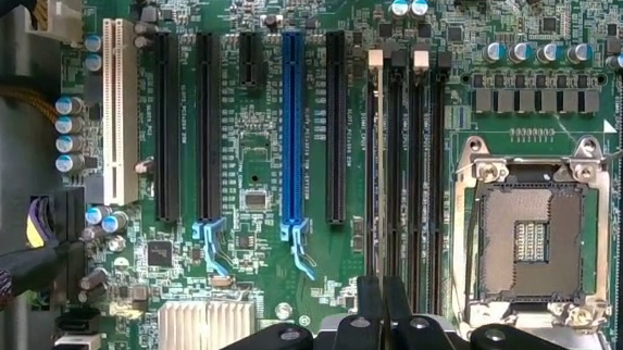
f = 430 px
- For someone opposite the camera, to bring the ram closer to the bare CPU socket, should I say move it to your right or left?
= left
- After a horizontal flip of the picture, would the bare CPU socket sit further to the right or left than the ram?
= left
